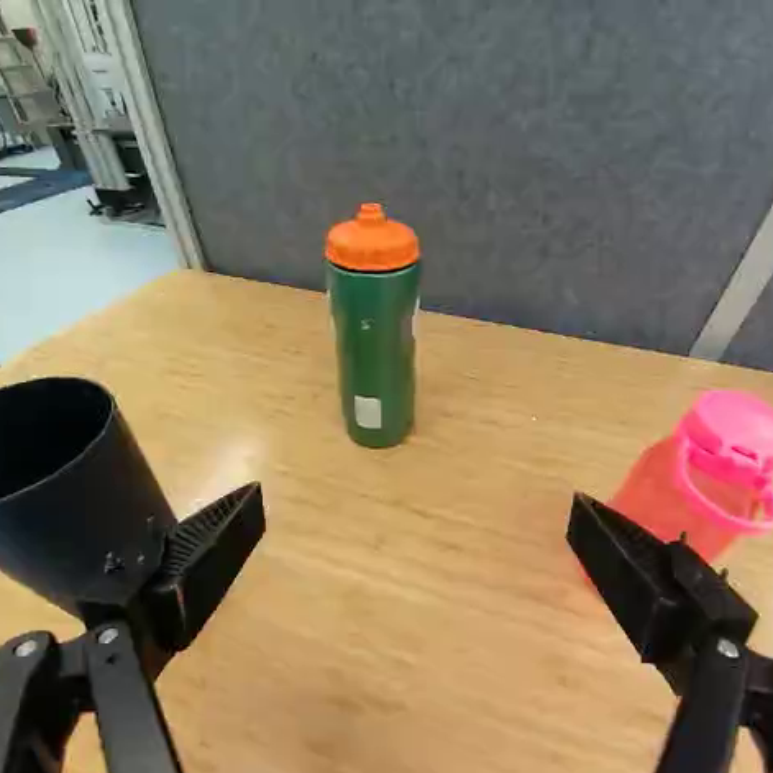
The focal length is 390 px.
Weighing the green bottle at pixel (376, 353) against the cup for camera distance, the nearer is the cup.
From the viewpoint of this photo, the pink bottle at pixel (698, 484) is 8.0 inches away.
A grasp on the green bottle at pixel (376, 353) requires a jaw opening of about 2.6 inches.
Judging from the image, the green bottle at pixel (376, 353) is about 8.6 inches long.
